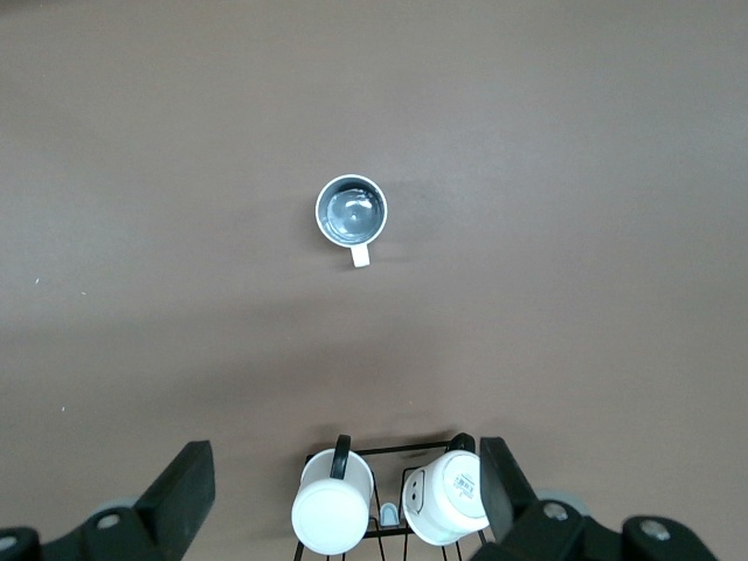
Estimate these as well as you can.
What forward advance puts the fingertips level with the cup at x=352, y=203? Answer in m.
around 0.432 m
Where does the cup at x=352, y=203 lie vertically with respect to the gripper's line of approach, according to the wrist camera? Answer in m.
0.111 m up
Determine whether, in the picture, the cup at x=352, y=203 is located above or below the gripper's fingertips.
above
